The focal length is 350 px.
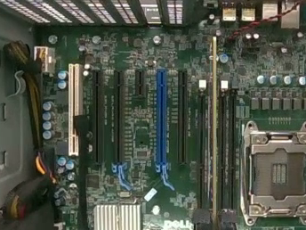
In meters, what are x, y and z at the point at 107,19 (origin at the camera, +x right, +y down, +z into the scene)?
(-0.040, -0.085, 0.317)

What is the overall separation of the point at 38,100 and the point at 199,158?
16.1 centimetres

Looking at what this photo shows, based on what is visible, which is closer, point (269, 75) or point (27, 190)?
point (27, 190)

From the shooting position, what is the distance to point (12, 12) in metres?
0.30

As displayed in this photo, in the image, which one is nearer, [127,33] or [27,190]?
[27,190]

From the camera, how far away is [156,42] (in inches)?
13.35

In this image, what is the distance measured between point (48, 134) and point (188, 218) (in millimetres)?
158

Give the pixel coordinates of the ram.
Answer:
[214,119]

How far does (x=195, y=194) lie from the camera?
0.34 metres

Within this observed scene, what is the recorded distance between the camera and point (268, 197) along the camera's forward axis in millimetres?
332

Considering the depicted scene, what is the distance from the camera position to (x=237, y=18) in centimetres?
32.8

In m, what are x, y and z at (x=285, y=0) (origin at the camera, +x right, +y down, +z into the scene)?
(0.119, -0.103, 0.300)

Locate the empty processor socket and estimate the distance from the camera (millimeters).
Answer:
(279, 173), 334 millimeters

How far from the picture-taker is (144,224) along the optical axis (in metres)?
0.35

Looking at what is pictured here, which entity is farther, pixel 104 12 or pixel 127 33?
pixel 127 33

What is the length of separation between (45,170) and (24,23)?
13.3cm

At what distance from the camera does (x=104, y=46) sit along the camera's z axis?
0.35m

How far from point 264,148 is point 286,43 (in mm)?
106

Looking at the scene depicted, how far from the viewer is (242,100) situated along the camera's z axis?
1.104 ft
